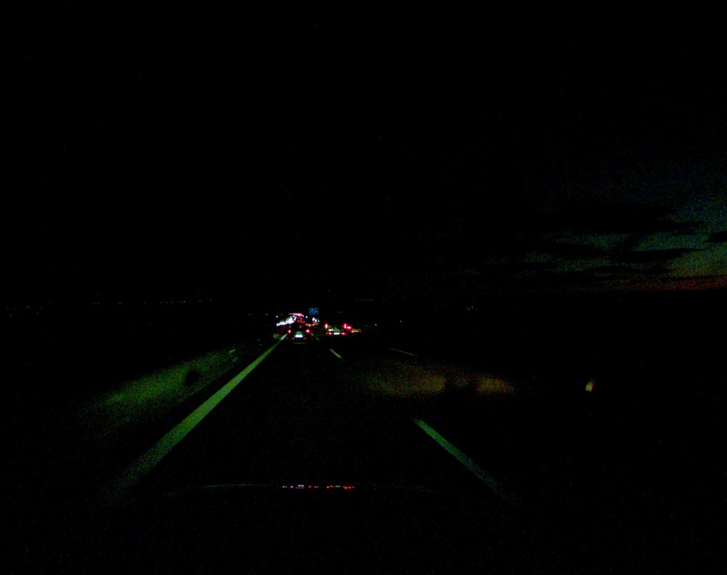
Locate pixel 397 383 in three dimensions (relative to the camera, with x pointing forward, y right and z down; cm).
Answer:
(1047, 84, 233)

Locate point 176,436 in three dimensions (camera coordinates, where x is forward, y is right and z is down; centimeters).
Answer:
(530, -253, 200)

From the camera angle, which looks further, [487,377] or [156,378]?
[487,377]

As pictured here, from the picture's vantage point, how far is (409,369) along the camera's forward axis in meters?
13.4

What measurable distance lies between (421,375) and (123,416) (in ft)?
28.0

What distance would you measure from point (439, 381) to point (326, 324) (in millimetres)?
29014

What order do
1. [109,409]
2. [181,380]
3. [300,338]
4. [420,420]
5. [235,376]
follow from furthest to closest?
[300,338], [235,376], [181,380], [420,420], [109,409]

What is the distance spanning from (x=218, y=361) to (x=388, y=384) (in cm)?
548

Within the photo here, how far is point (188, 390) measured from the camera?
325 inches

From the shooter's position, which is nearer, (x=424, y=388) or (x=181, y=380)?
(x=181, y=380)

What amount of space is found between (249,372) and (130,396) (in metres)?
6.81

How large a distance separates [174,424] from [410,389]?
5.37 metres

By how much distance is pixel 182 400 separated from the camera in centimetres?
759

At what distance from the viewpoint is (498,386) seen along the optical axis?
32.6 feet

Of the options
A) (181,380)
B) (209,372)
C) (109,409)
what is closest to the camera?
(109,409)

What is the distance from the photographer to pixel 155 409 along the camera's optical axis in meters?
6.25

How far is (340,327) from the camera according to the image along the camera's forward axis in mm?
38855

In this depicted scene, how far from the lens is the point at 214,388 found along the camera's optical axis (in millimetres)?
9156

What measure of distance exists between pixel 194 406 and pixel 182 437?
2167 millimetres

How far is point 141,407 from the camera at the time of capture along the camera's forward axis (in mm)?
5882

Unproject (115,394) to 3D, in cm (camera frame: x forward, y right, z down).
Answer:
(523, -338, 143)

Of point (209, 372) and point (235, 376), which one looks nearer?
point (209, 372)

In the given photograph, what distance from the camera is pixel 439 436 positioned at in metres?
5.71
